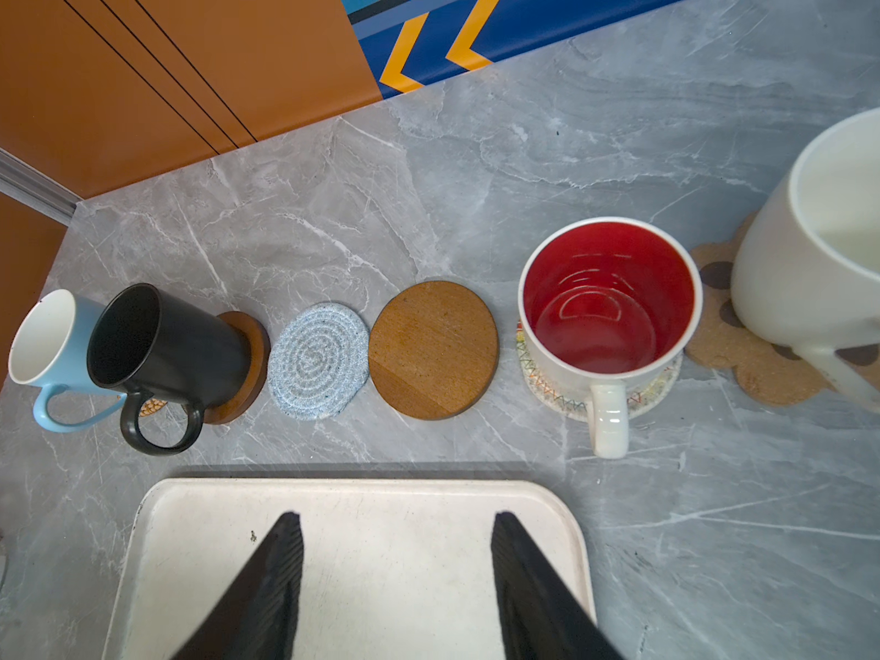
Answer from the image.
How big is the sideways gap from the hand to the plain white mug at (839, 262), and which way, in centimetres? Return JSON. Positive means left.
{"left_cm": -16.9}
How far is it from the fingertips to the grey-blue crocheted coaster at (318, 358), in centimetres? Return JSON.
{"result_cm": 25.7}
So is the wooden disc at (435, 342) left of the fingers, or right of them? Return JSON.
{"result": "right"}
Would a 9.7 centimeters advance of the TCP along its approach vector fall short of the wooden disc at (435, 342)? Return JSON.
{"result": true}
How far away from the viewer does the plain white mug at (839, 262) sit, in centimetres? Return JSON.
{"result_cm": 14.2}
